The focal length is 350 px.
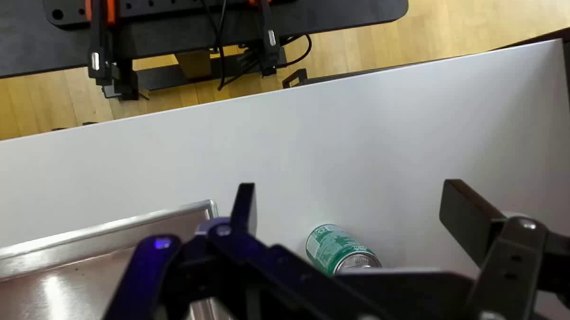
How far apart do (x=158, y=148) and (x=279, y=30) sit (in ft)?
0.774

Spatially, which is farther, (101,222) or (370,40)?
(370,40)

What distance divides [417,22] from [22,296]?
1.597 metres

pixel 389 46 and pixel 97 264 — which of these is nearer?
pixel 97 264

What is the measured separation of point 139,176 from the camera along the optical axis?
39.6cm

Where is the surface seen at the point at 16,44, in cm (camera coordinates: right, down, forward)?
(-32.2, -13.9, 41.6)

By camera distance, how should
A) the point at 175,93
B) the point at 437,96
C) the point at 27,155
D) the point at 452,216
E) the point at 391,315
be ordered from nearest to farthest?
the point at 391,315, the point at 452,216, the point at 27,155, the point at 437,96, the point at 175,93

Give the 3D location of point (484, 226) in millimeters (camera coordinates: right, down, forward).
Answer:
(73, 25, 128)

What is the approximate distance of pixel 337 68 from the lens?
143.7cm

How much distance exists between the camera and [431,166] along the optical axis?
472mm

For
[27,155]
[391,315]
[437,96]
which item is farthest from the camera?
[437,96]

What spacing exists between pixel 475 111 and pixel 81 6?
525mm

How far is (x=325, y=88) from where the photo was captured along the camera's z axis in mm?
434

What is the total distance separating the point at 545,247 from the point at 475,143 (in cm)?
42.0

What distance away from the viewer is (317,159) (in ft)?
1.438

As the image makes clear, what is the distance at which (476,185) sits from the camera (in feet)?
1.604

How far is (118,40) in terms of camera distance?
448mm

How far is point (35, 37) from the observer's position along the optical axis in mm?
419

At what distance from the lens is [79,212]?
386 mm

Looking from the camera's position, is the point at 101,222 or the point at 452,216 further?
the point at 101,222

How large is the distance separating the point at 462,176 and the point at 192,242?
0.459 metres

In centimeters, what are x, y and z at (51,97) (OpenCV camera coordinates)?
(-83.2, -22.4, 123.7)

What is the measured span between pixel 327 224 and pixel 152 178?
0.222 metres
